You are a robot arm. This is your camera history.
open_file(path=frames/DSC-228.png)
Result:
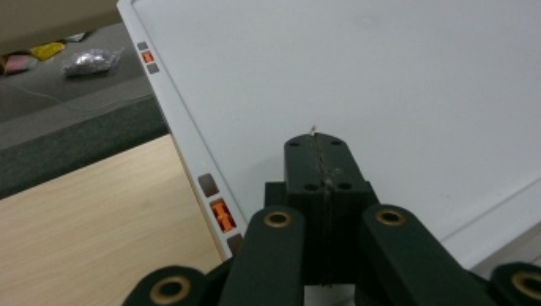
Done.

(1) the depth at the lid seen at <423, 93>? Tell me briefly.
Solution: Looks like 144 millimetres.
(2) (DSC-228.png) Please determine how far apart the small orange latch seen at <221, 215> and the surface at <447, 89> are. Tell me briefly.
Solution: Straight line: 110 millimetres.
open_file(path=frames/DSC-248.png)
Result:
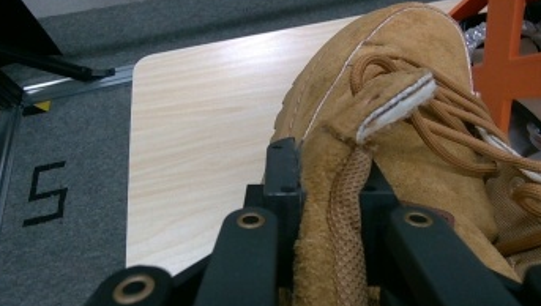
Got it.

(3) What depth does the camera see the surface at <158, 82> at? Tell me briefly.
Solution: Approximately 411 millimetres.
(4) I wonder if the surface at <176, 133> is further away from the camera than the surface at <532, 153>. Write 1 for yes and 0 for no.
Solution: 1
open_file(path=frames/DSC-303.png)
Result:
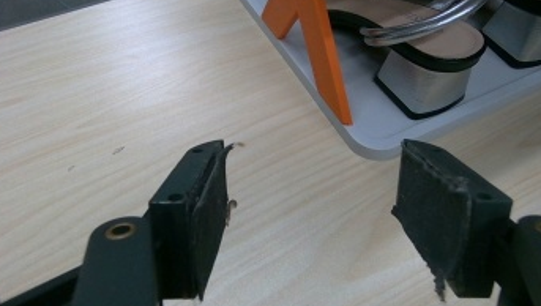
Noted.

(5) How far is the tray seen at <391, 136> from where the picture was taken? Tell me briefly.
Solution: Close to 232 millimetres.
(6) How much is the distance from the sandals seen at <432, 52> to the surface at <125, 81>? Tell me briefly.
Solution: 239 millimetres
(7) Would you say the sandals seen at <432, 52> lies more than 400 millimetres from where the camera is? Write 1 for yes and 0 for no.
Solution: 0
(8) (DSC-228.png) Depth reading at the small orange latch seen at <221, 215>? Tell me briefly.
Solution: Depth: 108 millimetres.
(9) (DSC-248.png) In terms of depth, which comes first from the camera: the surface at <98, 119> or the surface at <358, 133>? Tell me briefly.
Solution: Looks like the surface at <358, 133>.
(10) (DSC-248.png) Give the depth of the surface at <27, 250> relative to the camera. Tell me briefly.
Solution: The camera is 894 millimetres from the surface at <27, 250>.
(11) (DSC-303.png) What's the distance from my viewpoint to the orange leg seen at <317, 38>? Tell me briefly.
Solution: Approximately 220 millimetres.
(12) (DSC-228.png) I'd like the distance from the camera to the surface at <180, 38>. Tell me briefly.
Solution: It's about 193 millimetres away.
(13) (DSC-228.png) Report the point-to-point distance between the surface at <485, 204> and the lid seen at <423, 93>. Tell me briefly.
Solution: The distance is about 57 millimetres.
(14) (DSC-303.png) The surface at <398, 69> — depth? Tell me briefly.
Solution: 231 millimetres or so.
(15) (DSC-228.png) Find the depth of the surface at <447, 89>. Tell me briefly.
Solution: I'd say 145 millimetres.
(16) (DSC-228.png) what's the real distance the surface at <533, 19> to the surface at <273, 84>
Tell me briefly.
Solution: My estimate is 146 millimetres.
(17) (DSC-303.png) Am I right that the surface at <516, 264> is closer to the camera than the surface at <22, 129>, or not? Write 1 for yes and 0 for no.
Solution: 1
